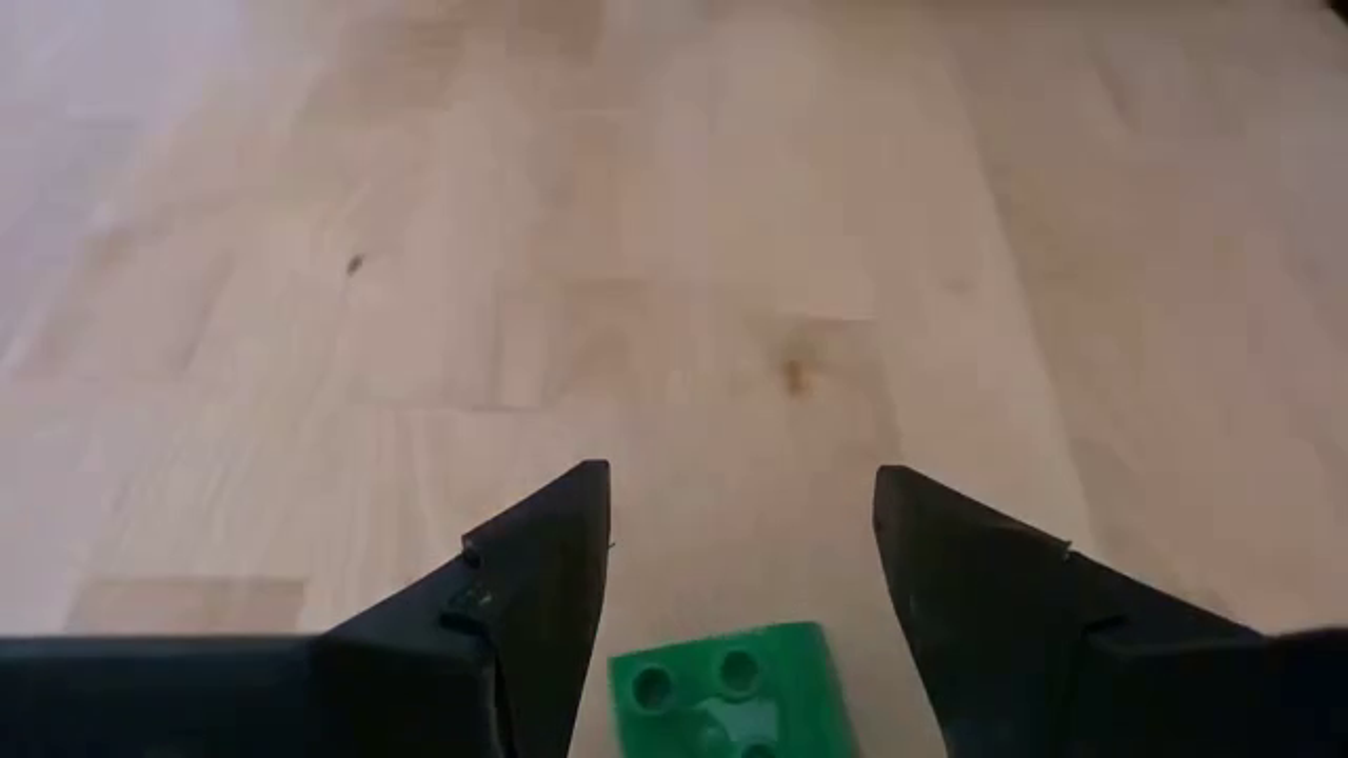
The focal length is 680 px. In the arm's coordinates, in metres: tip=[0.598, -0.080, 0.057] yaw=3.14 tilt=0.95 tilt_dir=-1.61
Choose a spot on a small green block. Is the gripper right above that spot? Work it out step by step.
Small green block: pixel (725, 685)
Where the gripper would land: (714, 601)
Offset right in the picture ≈ 0.000 m
Offset up in the picture ≈ -0.021 m
Picture right, in the arm's axes = (cos(yaw), sin(yaw)) = (cos(3.14), sin(3.14)) = (-1.000, 0.002)
Picture up, in the arm's axes = (-sin(yaw), cos(yaw)) = (-0.002, -1.000)
Move = offset right × picture right + offset up × picture up = 0.000 × (-1.000, 0.002) + (-0.021) × (-0.002, -1.000) = (0.000, 0.021) m
Goal = tip + move = (0.598, -0.080) + (0.000, 0.021) = (0.598, -0.059) m
Length of the move = √(0.000² + 0.021²) = 0.021 m
Lined up (within 0.02 m)? 0.021 ≥ 0.02, so no
